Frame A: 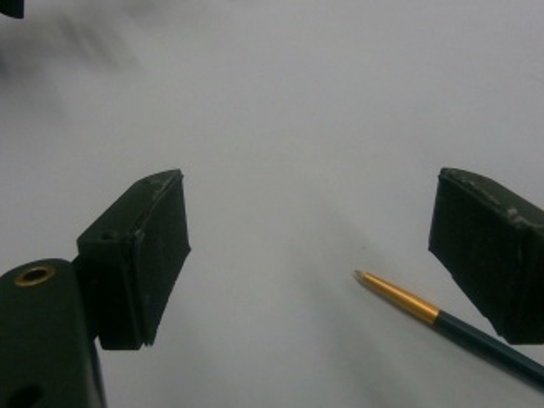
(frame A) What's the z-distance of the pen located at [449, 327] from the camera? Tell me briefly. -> 15.4 centimeters or so.
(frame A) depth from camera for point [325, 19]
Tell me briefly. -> Estimated at 30.5 centimeters.
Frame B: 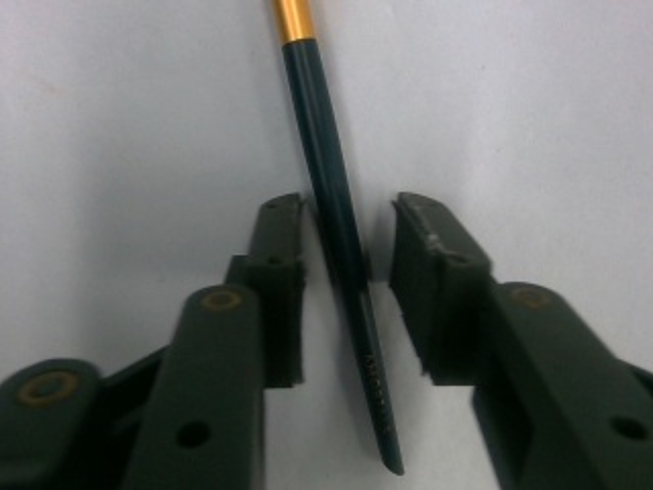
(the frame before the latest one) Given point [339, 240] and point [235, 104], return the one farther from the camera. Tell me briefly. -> Point [235, 104].
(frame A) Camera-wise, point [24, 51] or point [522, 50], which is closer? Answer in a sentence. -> Point [522, 50] is closer.
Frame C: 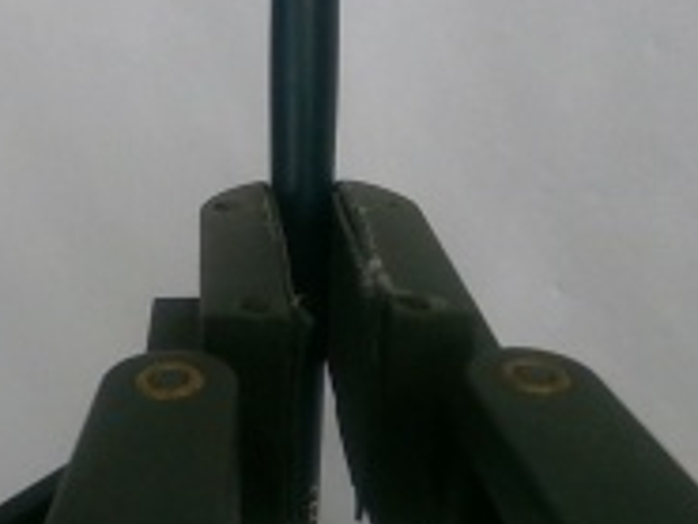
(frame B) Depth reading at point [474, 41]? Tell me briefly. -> 10.1 centimeters.
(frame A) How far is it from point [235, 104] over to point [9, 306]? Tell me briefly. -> Somewhere around 22.1 centimeters.
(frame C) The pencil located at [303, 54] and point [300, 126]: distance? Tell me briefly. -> Looks like 0.8 centimeters.
